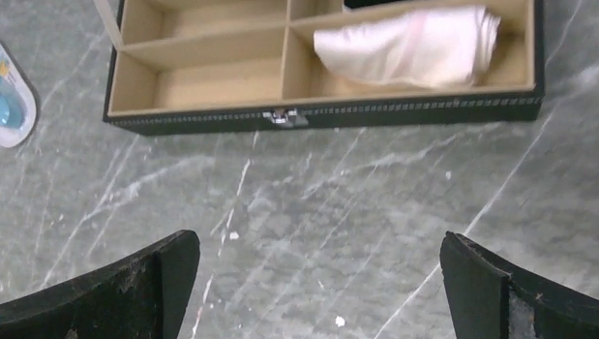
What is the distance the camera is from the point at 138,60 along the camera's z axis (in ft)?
1.285

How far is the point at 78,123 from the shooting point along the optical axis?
17.87 inches

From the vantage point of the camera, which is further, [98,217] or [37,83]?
[37,83]

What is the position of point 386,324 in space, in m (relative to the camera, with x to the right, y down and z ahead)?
(0.061, 0.109, 0.286)

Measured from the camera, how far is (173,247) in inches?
5.31

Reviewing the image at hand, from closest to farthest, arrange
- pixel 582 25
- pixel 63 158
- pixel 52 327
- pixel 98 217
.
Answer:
pixel 52 327 → pixel 582 25 → pixel 98 217 → pixel 63 158

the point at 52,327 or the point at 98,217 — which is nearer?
the point at 52,327

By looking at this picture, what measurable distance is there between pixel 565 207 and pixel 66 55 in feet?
1.652

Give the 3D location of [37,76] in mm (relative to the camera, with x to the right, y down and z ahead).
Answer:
(-292, -104, 498)

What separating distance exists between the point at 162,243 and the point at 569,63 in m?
0.276

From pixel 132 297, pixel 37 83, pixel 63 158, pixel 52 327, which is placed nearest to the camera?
pixel 52 327

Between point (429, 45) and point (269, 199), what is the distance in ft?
0.553

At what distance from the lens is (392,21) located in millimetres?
272

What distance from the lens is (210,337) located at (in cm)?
34.3

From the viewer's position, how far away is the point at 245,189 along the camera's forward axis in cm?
35.5

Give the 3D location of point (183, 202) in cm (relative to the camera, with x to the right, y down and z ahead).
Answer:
(-10.2, 3.0, 38.0)

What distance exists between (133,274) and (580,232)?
0.847 feet

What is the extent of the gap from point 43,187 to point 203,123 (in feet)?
0.748

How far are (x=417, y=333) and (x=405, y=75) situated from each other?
0.577 ft

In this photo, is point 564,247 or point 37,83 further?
point 37,83

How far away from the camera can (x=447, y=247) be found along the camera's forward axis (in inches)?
5.26

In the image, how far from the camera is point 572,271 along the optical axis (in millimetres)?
244

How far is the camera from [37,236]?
17.71 inches
